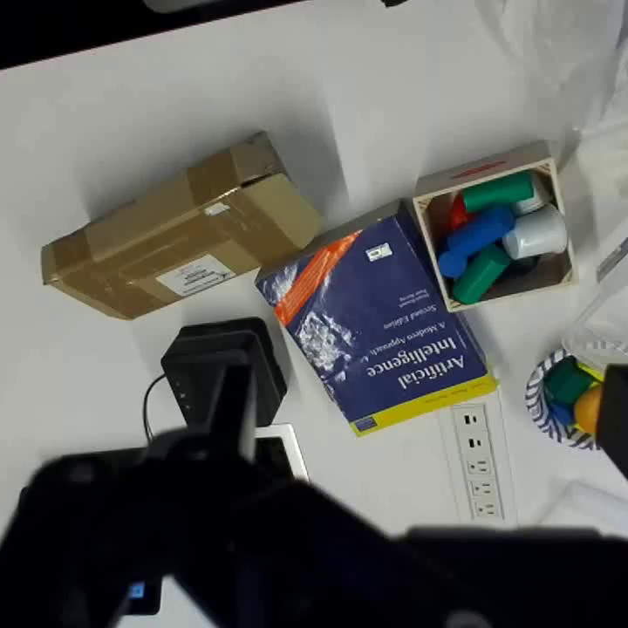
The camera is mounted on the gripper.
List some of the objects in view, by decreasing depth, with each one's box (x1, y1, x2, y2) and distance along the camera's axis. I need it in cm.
white power strip: [440, 393, 517, 527]; 79.9 cm
blue plastic block: [549, 403, 575, 427]; 68.6 cm
blue textbook: [256, 204, 497, 435]; 64.7 cm
brown cardboard box: [410, 141, 577, 312]; 62.5 cm
green cylinder block: [453, 244, 512, 304]; 58.9 cm
brown cardboard box: [42, 133, 322, 319]; 57.1 cm

